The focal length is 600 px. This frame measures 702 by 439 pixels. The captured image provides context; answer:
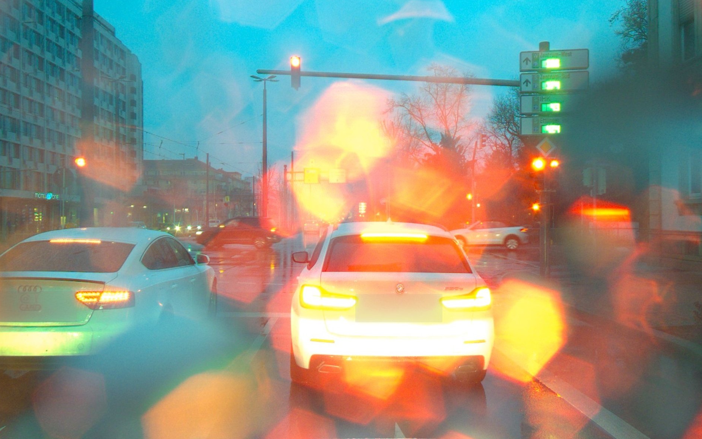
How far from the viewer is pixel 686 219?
16856mm

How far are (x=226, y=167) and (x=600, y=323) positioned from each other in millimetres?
41887

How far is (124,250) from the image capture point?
545 centimetres

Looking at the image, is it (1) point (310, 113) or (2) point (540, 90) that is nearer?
(2) point (540, 90)

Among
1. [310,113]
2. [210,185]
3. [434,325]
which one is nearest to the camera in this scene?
[434,325]

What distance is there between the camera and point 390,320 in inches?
190

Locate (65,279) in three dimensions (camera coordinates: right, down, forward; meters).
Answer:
(-2.39, 0.48, 5.06)

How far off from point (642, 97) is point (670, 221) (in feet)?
13.7

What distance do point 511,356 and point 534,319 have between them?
361 mm

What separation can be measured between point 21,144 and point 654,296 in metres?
76.6

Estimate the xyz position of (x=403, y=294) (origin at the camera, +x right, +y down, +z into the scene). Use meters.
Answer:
(0.42, 0.58, 4.86)

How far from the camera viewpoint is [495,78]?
16.4 meters

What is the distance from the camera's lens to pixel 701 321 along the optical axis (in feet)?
25.9

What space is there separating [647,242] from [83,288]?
574 inches

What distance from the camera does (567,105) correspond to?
1619 centimetres

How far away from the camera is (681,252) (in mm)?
17007

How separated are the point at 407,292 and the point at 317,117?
213 ft

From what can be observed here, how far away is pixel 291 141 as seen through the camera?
6901 centimetres

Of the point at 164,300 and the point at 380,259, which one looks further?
the point at 164,300

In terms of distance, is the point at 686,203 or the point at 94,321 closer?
the point at 94,321

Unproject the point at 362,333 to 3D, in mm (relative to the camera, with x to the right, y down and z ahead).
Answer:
(89, 873, 4827)

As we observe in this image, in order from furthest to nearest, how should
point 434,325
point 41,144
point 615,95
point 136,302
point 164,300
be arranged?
1. point 41,144
2. point 615,95
3. point 164,300
4. point 136,302
5. point 434,325

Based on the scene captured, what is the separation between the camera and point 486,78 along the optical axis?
1646 cm
